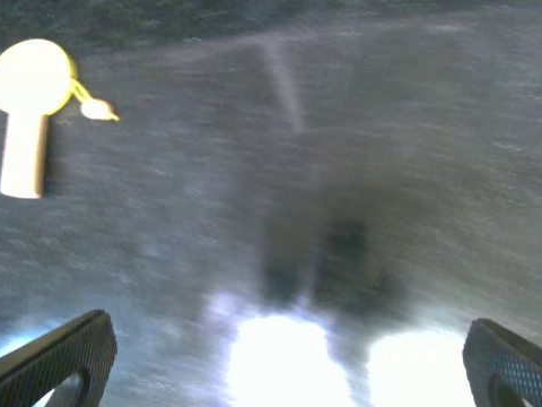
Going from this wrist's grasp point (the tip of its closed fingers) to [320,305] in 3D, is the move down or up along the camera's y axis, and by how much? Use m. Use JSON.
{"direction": "down", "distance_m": 0.024}

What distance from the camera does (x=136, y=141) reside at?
0.755 ft

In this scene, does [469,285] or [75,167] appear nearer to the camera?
[469,285]

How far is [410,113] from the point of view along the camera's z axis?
0.664 ft

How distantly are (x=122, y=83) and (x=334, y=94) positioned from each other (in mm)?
133

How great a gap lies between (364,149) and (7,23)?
0.255 m

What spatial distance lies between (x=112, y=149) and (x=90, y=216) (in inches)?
1.68

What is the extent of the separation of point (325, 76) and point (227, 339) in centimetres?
15.9

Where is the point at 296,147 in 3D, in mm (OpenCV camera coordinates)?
(15, -32, 212)

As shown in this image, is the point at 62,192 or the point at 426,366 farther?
the point at 62,192

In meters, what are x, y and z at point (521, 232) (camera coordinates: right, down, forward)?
(0.130, 0.015, 0.184)

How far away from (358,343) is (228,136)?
0.448ft

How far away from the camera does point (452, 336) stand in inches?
7.25

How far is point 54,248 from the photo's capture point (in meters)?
0.230

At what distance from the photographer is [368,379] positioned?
18.9cm

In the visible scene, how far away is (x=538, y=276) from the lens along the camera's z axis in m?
0.180

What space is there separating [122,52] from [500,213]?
9.60 inches

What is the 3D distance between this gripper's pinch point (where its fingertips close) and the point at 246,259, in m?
0.112

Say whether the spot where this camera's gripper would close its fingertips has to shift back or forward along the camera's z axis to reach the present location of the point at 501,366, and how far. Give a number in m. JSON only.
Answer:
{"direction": "back", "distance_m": 0.022}

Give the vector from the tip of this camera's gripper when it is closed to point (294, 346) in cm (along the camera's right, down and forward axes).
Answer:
(0.7, 4.5, 9.8)

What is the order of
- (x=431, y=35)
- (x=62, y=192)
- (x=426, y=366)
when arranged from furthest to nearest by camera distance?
1. (x=62, y=192)
2. (x=431, y=35)
3. (x=426, y=366)

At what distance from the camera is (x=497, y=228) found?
0.186 meters

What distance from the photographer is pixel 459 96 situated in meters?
0.199

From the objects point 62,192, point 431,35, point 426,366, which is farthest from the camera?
point 62,192

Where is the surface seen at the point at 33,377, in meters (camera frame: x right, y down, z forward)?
(-0.043, 0.032, 0.069)

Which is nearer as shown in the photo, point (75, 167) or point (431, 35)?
point (431, 35)

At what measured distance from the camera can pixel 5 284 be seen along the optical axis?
232 millimetres
